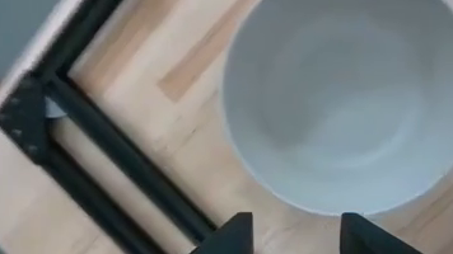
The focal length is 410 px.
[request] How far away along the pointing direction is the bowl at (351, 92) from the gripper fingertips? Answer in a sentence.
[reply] The axial distance from the jaws to the bowl at (351, 92) is 24.4 centimetres.
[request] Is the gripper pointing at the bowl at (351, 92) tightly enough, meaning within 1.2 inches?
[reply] No.
